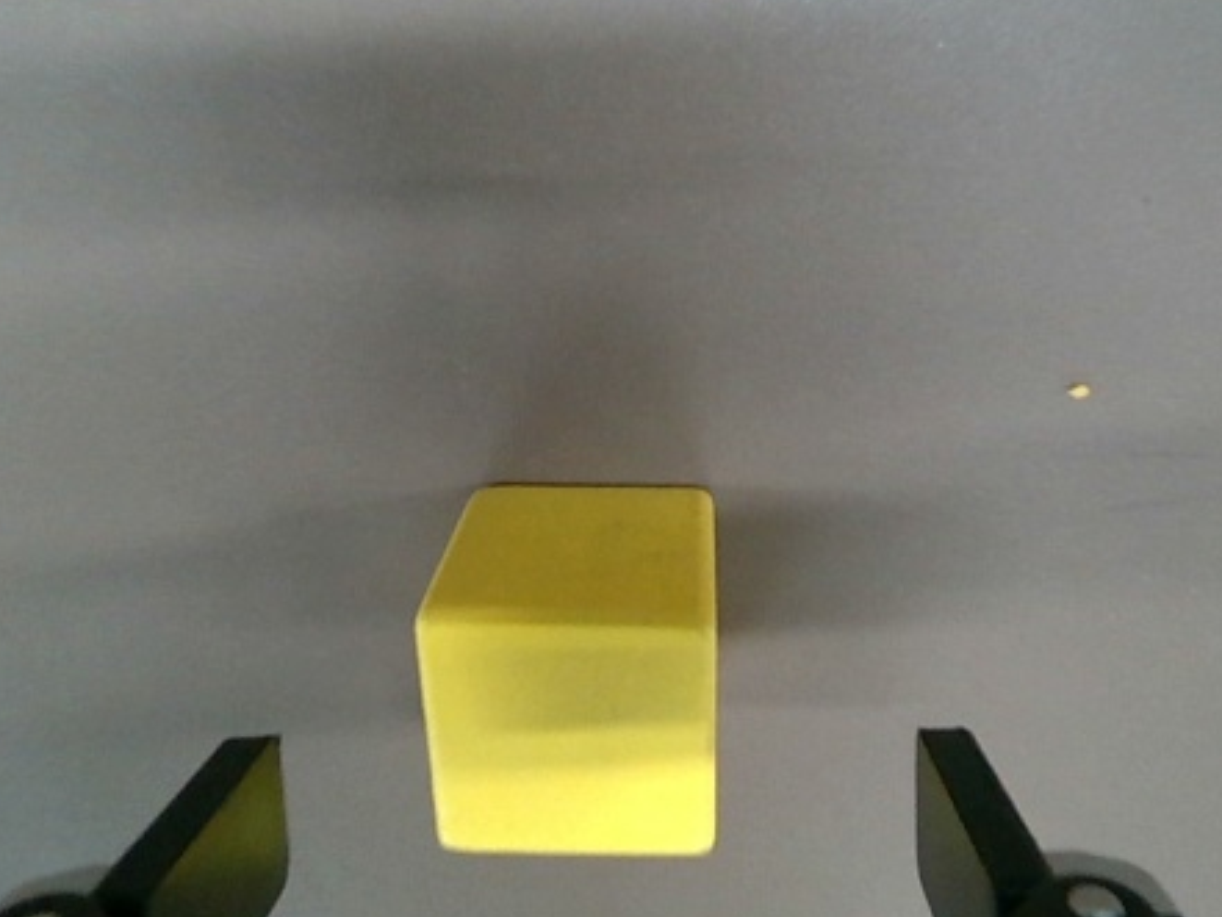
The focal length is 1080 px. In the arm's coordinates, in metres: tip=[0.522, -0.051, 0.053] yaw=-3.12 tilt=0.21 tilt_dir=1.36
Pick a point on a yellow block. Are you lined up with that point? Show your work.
Yellow block: at (569, 605)
Spot straight below the gripper: (611, 683)
Error right in the picture ≈ -0.007 m
Error up in the picture ≈ 0.012 m
Picture right, in the arm's axes = (cos(yaw), sin(yaw)) = (cos(-3.12), sin(-3.12)) = (-1.000, -0.022)
Picture up, in the arm's axes = (-sin(yaw), cos(yaw)) = (0.022, -1.000)
Move = error right × picture right + error up × picture up = -0.007 × (-1.000, -0.022) + 0.012 × (0.022, -1.000) = (0.007, -0.012) m
New position = tip + move = (0.522, -0.051) + (0.007, -0.012) = (0.529, -0.063) m
Length of the move = √(0.007² + (-0.012)²) = 0.014 m
Lined up (within 0.02 m)? 0.014 < 0.02, so yes
